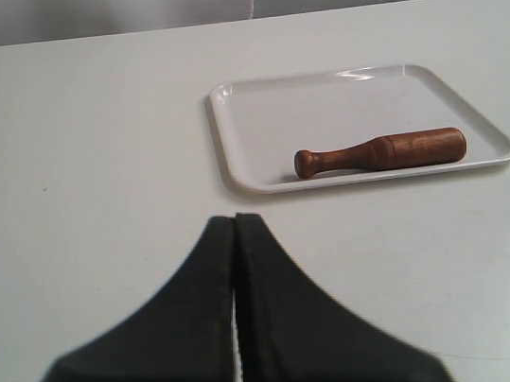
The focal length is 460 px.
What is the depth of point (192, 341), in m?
0.061
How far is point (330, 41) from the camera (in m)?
0.588
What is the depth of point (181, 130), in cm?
47.3
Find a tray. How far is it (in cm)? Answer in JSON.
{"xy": [251, 117], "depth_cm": 47.3}
